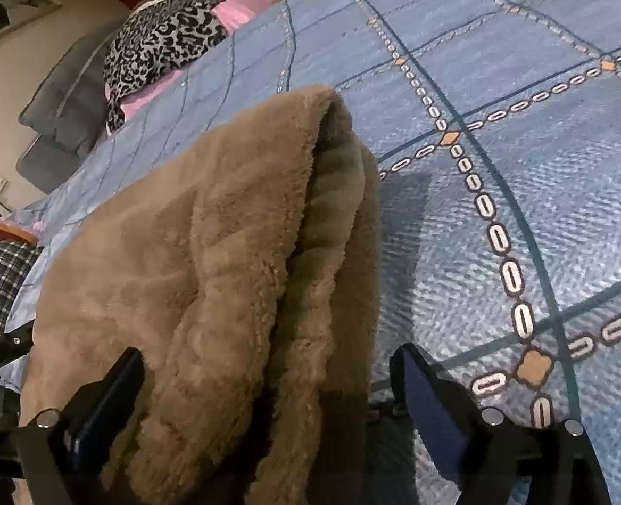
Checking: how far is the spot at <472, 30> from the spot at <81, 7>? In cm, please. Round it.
326 cm.
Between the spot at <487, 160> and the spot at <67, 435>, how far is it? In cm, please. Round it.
19 cm.
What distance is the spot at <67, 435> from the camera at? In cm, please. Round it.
5 cm.
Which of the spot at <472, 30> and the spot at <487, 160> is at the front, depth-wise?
The spot at <487, 160>.
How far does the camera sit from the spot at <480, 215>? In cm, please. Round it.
12 cm.
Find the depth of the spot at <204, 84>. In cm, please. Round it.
54 cm.
